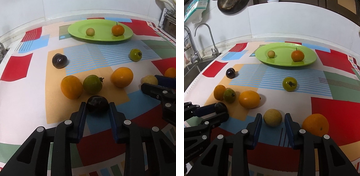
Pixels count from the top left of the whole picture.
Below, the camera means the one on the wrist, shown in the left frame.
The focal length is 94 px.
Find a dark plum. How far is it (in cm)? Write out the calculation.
Pixel: (97, 104)
Edges: (86, 106), (108, 103)
Apparent size = √((108 - 86)² + (106 - 103)²) = 22 px
Physical size ≈ 2.6 cm
Distance = focal length × physical size / apparent size = 94 × 2.6 / 22 = 11.1 cm
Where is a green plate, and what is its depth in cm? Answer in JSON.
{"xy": [80, 29], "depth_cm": 28.3}
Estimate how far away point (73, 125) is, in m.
0.07
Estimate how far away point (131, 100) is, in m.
0.14
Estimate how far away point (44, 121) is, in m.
0.11
